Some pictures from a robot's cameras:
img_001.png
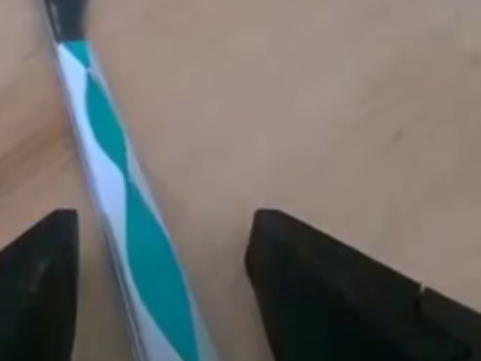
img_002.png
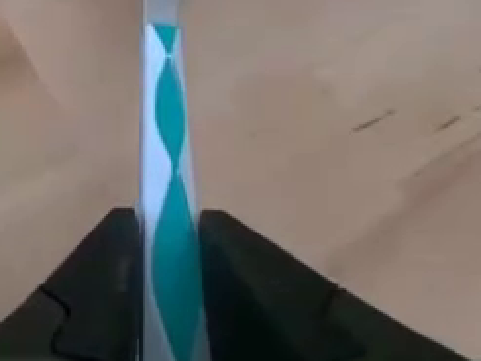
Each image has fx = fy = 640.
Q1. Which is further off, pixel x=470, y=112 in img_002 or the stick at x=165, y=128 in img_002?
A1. Pixel x=470, y=112 in img_002

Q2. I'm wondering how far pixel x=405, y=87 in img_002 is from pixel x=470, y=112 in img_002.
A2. 2.0 centimetres

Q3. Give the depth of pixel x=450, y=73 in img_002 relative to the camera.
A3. 19.0 centimetres

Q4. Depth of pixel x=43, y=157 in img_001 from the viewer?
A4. 9.8 centimetres

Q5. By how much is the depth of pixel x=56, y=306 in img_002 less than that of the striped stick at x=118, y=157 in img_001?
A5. 2.9 centimetres

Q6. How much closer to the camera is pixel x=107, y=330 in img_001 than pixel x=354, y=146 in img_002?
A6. 7.6 centimetres

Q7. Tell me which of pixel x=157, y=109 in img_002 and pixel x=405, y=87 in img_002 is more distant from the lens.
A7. Pixel x=405, y=87 in img_002

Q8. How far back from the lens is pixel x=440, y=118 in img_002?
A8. 18.2 centimetres

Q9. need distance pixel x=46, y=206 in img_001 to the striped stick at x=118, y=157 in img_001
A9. 1.4 centimetres

